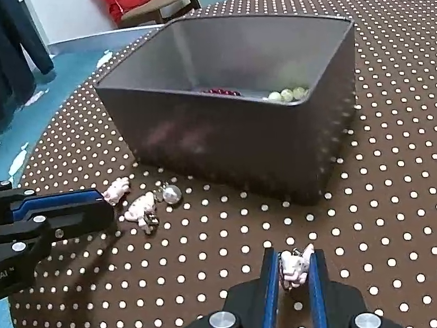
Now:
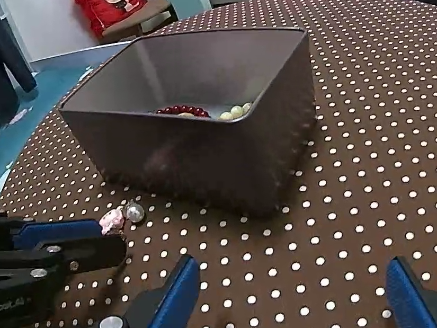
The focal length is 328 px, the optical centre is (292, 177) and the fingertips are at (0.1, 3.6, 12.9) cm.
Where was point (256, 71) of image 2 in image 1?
[295, 59]
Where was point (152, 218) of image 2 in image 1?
[189, 200]
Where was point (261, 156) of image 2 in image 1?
[312, 142]
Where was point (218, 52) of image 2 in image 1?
[259, 38]
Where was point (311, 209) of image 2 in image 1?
[353, 196]
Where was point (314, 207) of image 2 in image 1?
[356, 195]
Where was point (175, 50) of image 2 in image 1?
[214, 33]
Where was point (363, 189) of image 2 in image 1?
[403, 179]
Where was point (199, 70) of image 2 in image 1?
[237, 55]
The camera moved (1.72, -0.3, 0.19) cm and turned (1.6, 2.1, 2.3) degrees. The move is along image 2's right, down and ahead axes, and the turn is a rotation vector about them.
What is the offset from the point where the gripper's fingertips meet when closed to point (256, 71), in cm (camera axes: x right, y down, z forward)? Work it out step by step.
Match in image 1: (295, 59)
Lens distortion: too large to triangulate
Estimated depth ≈ 21.7 cm
Right of the camera ≈ -2.5 cm
Down from the camera ≈ -7.3 cm
From the fingertips = (right, down, depth) - fingertips = (-2.5, -7.3, 21.7) - (0.1, 3.6, 12.9) = (-2.6, -10.9, 8.8) cm
Between the fingers? no
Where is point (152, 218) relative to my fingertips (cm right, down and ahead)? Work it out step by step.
Match in image 1: (189, 200)
Lens distortion: too large to triangulate
Estimated depth ≈ 18.6 cm
Right of the camera ≈ -8.6 cm
Down from the camera ≈ 2.5 cm
From the fingertips = (right, down, depth) - fingertips = (-8.6, 2.5, 18.6) - (0.1, 3.6, 12.9) = (-8.7, -1.1, 5.7) cm
Between the fingers? no
